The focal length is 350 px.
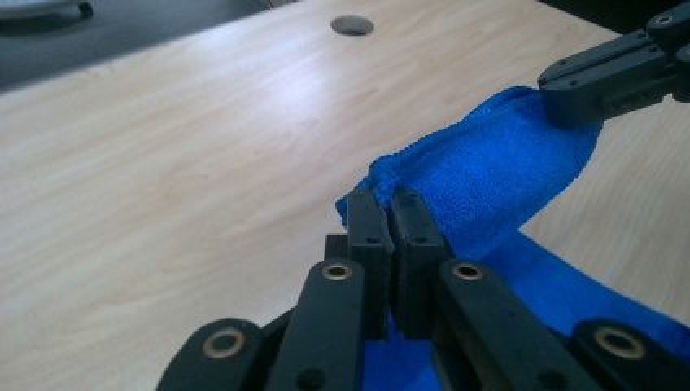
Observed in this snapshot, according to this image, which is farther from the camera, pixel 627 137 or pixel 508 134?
pixel 627 137

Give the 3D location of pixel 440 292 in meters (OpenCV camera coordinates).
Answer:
(0.018, 0.018, 0.067)

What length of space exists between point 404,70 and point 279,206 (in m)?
0.197

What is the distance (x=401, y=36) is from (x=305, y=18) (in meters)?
0.112

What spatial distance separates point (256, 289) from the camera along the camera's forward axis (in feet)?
0.663

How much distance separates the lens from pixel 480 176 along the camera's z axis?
0.113 meters

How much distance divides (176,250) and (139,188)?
0.061 meters

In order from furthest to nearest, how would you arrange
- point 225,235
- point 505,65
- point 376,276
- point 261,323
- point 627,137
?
point 505,65, point 627,137, point 225,235, point 261,323, point 376,276

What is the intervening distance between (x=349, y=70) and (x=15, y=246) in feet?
0.931

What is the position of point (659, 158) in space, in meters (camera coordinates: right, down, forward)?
(0.259, -0.030, 0.289)

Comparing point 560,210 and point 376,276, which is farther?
point 560,210

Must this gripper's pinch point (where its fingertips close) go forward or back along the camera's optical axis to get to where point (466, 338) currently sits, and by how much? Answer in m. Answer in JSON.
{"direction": "back", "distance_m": 0.057}

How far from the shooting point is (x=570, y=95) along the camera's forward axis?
14.0cm

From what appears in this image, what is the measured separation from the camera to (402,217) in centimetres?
8.6

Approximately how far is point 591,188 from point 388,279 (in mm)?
258

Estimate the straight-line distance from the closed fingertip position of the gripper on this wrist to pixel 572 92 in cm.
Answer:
9.7

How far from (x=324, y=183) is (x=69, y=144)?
0.195 metres

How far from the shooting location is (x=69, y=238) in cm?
21.5

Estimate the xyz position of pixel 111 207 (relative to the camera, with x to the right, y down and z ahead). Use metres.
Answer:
(-0.154, 0.008, 0.231)

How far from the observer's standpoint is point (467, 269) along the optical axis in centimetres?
7.0

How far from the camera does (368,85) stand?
0.328 metres

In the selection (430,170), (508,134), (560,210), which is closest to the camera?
(430,170)

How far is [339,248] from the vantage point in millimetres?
87

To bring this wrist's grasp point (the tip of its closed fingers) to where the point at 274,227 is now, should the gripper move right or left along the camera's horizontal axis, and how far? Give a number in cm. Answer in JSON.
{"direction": "left", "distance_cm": 5.6}

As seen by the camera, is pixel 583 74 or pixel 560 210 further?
pixel 560 210

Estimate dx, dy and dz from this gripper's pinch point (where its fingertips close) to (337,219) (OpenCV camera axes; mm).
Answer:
(-15, 8, 121)

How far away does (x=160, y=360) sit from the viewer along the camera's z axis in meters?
0.176
